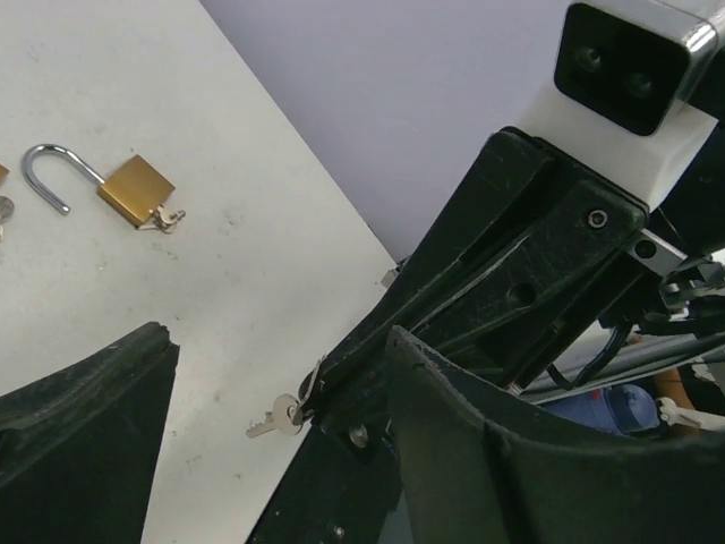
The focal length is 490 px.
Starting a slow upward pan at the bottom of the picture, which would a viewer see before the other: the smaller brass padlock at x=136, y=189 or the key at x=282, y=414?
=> The key.
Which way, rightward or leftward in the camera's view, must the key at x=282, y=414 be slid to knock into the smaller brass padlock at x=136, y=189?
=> Leftward.
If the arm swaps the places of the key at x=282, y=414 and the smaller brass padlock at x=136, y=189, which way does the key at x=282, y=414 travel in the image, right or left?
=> Left.
